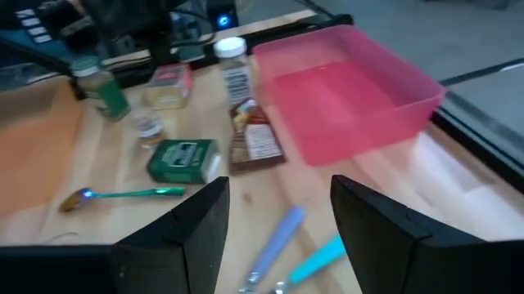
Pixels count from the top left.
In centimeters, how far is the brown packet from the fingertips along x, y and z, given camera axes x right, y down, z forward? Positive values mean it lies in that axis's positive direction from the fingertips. (-2.1, -3.0, 28.6)
